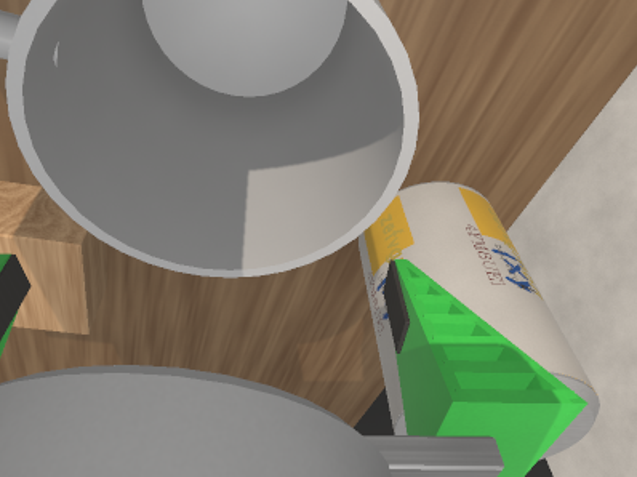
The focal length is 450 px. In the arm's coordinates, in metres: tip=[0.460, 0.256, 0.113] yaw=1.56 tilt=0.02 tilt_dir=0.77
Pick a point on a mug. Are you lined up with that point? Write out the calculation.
Mug: pixel (196, 80)
Where the gripper would land: (233, 104)
Offset right in the picture ≈ -0.015 m
Offset up in the picture ≈ 0.014 m
Picture right, in the arm's axes = (cos(yaw), sin(yaw)) = (cos(1.56), sin(1.56)) = (0.011, 1.000)
Picture up, in the arm's axes = (-sin(yaw), cos(yaw)) = (-1.000, 0.011)
Move = offset right × picture right + offset up × picture up = -0.015 × (0.011, 1.000) + 0.014 × (-1.000, 0.011) = (-0.014, -0.015) m
Goal = tip + move = (0.460, 0.256) + (-0.014, -0.015) = (0.446, 0.241) m
Distance to move = √((-0.014)² + (-0.015)²) = 0.021 m
Lined up (within 0.02 m)? 0.021 ≥ 0.02, so no
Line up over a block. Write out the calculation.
Block: pixel (42, 252)
Where the gripper would land: (233, 104)
Offset right in the picture ≈ -0.089 m
Offset up in the picture ≈ -0.057 m
Picture right, in the arm's axes = (cos(yaw), sin(yaw)) = (cos(1.56), sin(1.56)) = (0.011, 1.000)
Picture up, in the arm's axes = (-sin(yaw), cos(yaw)) = (-1.000, 0.011)
Move = offset right × picture right + offset up × picture up = -0.089 × (0.011, 1.000) + (-0.057) × (-1.000, 0.011) = (0.056, -0.090) m
Goal = tip + move = (0.460, 0.256) + (0.056, -0.090) = (0.516, 0.166) m
Distance to move = √(0.056² + (-0.090)²) = 0.106 m
Lined up before moving (within 0.02 m)? 0.106 ≥ 0.02, so no
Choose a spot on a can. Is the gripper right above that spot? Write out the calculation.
Can: pixel (477, 277)
Where the gripper would land: (233, 104)
Offset right in the picture ≈ 0.099 m
Offset up in the picture ≈ -0.040 m
Picture right, in the arm's axes = (cos(yaw), sin(yaw)) = (cos(1.56), sin(1.56)) = (0.011, 1.000)
Picture up, in the arm's axes = (-sin(yaw), cos(yaw)) = (-1.000, 0.011)
Move = offset right × picture right + offset up × picture up = 0.099 × (0.011, 1.000) + (-0.040) × (-1.000, 0.011) = (0.041, 0.099) m
Goal = tip + move = (0.460, 0.256) + (0.041, 0.099) = (0.501, 0.355) m
Distance to move = √(0.041² + 0.099²) = 0.107 m
Lined up (within 0.02 m)? 0.107 ≥ 0.02, so no
